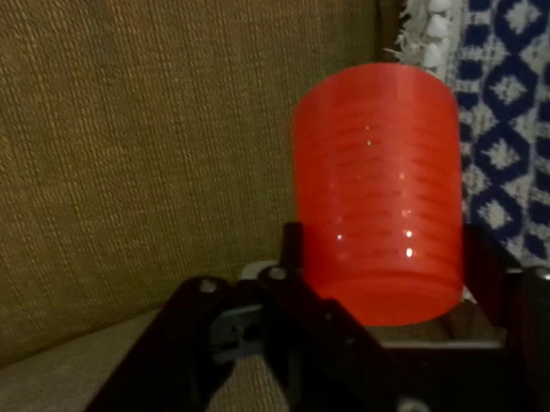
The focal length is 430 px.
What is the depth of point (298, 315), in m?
0.10
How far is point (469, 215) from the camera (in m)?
0.34
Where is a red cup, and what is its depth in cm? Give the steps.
Location: (375, 119)
Opposite edges: (371, 64), (386, 325)
Apparent size = sqrt((386 - 371)^2 + (325 - 64)^2) = 261 px
True size ≈ 9.6 cm
Distance = focal length * true size / apparent size = 430 * 9.6 / 261 = 15.8 cm
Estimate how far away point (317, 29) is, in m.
0.38
